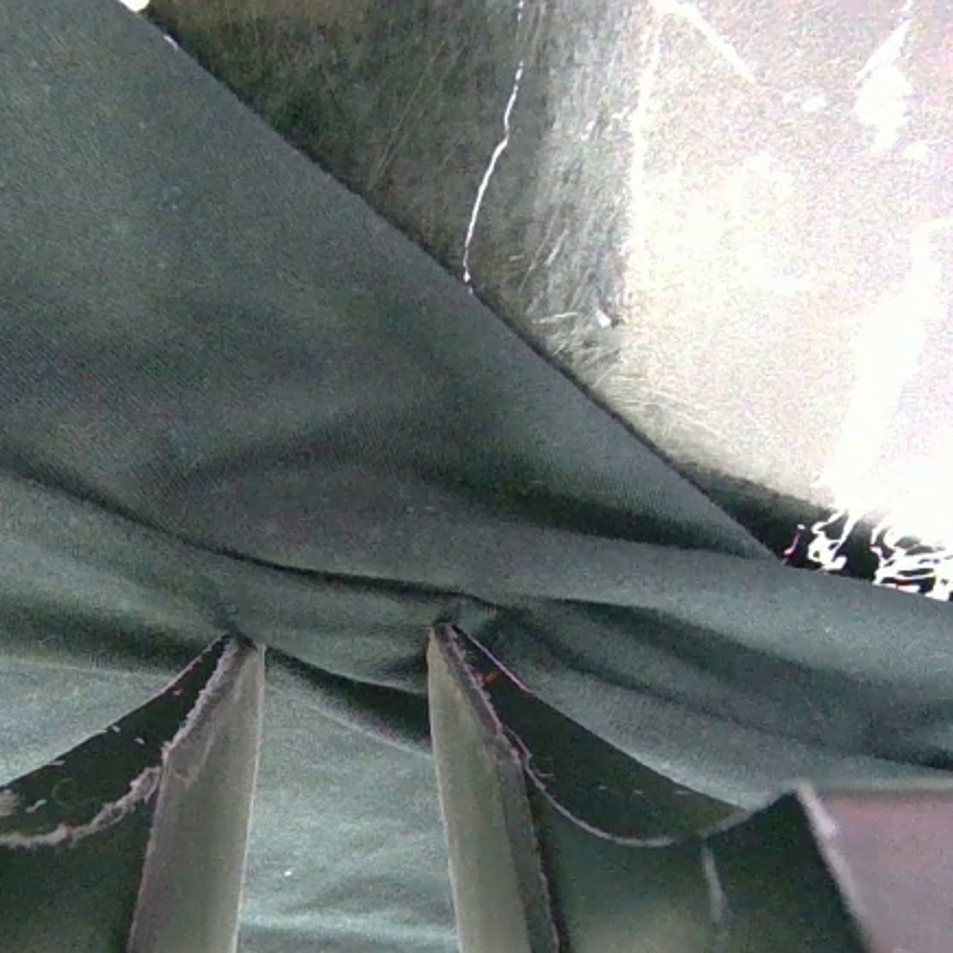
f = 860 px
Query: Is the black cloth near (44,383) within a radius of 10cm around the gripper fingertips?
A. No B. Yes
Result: B
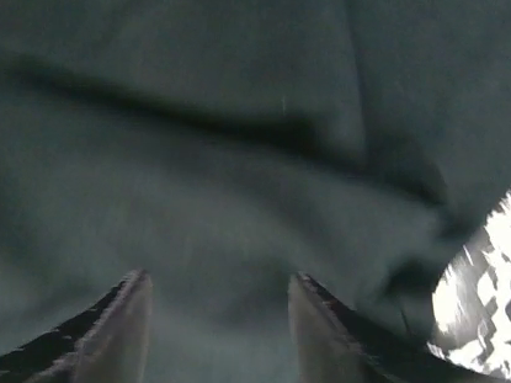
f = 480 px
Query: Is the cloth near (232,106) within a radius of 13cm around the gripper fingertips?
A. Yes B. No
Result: A
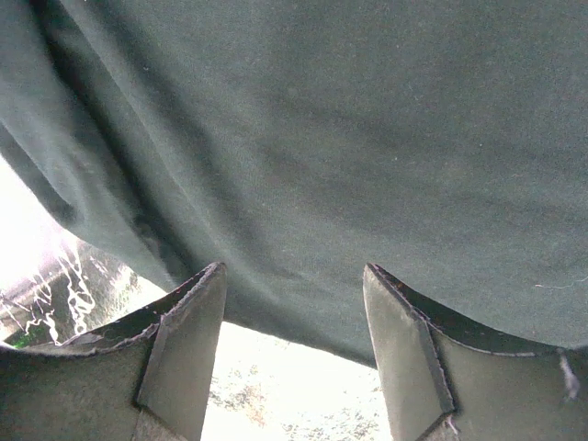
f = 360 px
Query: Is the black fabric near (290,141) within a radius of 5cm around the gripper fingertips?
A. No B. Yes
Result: A
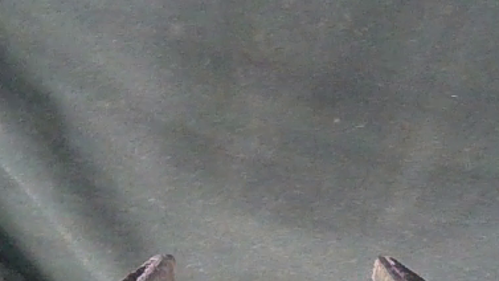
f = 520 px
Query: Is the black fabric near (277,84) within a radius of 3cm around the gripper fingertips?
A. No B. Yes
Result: A
